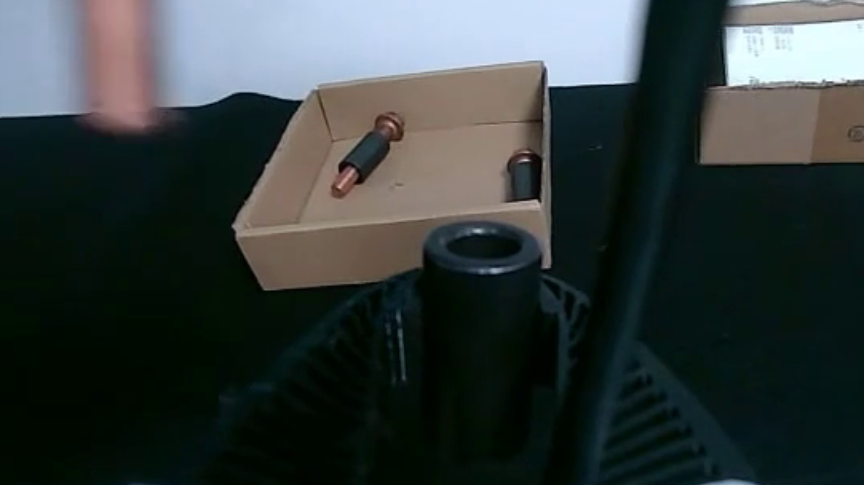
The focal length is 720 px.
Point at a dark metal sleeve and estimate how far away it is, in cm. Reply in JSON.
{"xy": [479, 291], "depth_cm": 10.7}
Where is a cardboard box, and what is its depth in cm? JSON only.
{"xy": [302, 236], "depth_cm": 31.9}
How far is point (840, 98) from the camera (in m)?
0.35
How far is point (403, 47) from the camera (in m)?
0.51
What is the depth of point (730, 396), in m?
0.28
